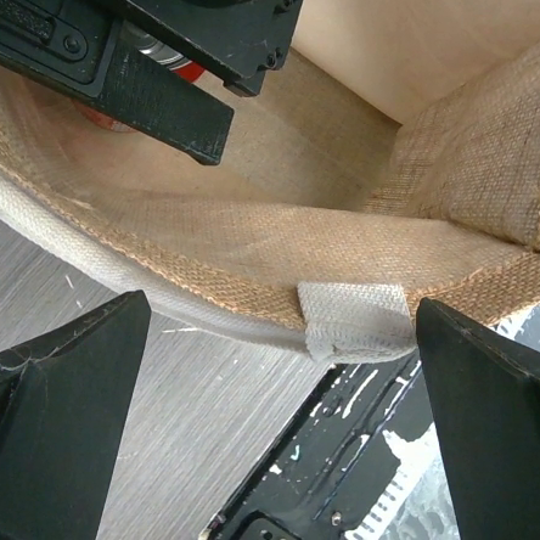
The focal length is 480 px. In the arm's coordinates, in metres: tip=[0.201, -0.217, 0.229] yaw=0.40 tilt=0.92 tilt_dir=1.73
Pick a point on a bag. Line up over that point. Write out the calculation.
Bag: pixel (422, 56)
Where the gripper would land: (281, 304)
Offset right in the picture ≈ 0.142 m
Offset up in the picture ≈ 0.152 m
Picture right, in the arm's axes = (cos(yaw), sin(yaw)) = (cos(0.40), sin(0.40)) = (0.921, 0.389)
Picture up, in the arm's axes = (-sin(yaw), cos(yaw)) = (-0.389, 0.921)
Move = offset right × picture right + offset up × picture up = 0.142 × (0.921, 0.389) + 0.152 × (-0.389, 0.921) = (0.072, 0.195) m
New position = tip + move = (0.201, -0.217) + (0.072, 0.195) = (0.273, -0.022) m
Distance to move = √(0.072² + 0.195²) = 0.208 m
Lined up before moving (within 0.02 m)? 0.208 ≥ 0.02, so no
